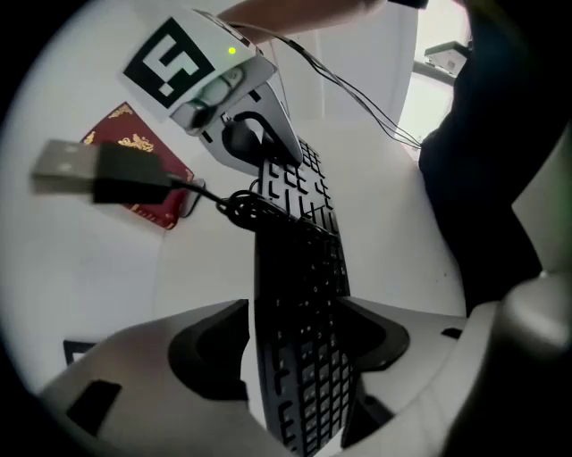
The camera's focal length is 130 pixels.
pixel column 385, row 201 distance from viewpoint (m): 0.20
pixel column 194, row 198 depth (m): 0.28
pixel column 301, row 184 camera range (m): 0.14
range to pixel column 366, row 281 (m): 0.17
